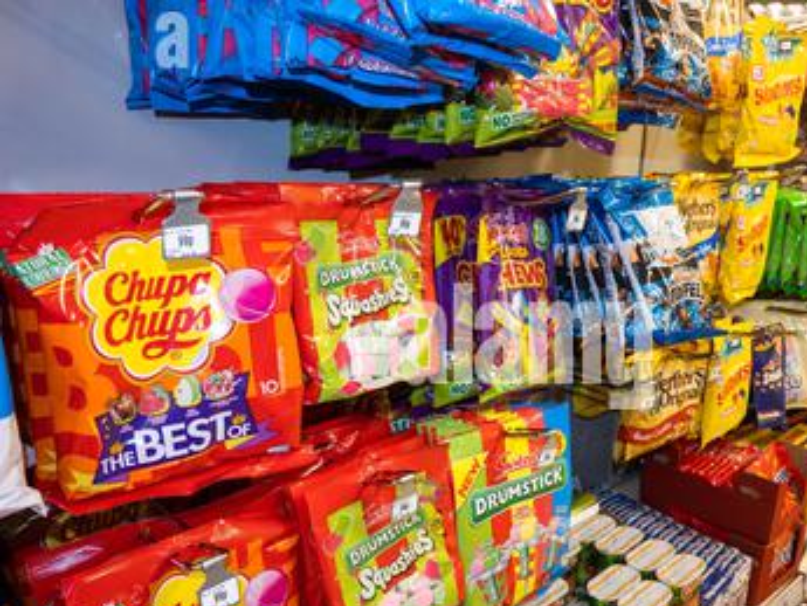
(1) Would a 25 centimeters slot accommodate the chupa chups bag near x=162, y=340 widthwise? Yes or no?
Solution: yes
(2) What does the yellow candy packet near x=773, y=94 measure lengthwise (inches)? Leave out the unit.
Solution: 7.1
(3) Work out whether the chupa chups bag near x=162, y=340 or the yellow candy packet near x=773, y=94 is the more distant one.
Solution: yellow candy packet
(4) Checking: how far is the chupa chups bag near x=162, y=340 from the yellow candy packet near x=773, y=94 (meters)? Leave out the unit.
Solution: 0.826
